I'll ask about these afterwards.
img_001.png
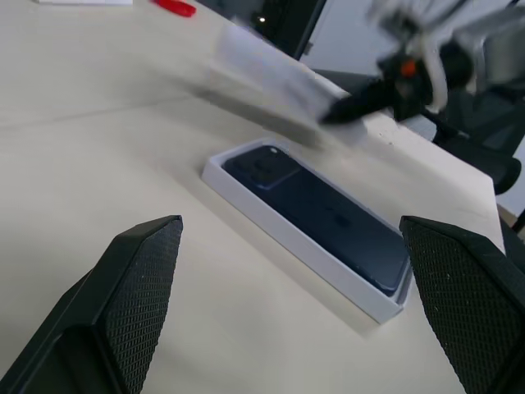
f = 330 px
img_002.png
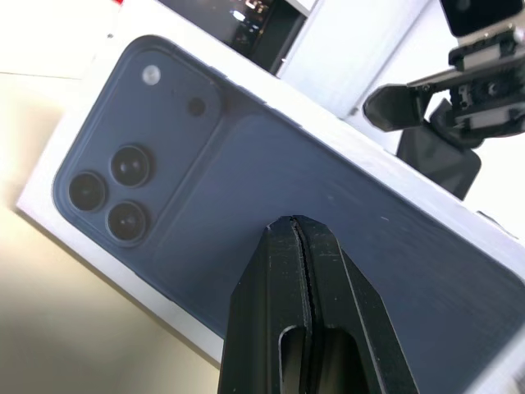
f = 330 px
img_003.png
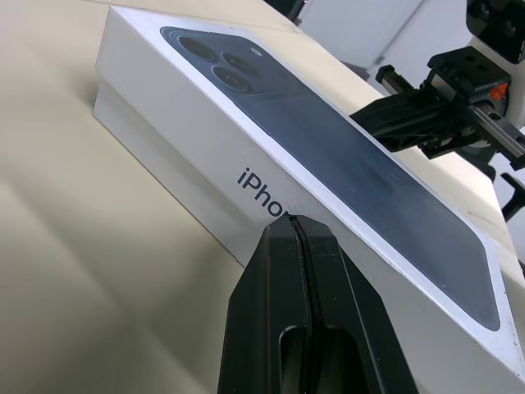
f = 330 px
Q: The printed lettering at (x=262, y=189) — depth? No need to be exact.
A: Around 10 centimeters
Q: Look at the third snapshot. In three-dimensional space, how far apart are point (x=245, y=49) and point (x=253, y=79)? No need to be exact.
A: Around 4 centimeters
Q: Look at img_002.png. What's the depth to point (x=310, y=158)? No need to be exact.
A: Around 10 centimeters
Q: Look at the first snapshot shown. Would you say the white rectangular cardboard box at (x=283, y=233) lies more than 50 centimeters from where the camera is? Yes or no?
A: No
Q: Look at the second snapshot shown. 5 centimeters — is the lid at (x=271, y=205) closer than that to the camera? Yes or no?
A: No
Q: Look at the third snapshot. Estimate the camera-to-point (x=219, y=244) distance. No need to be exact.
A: Around 13 centimeters
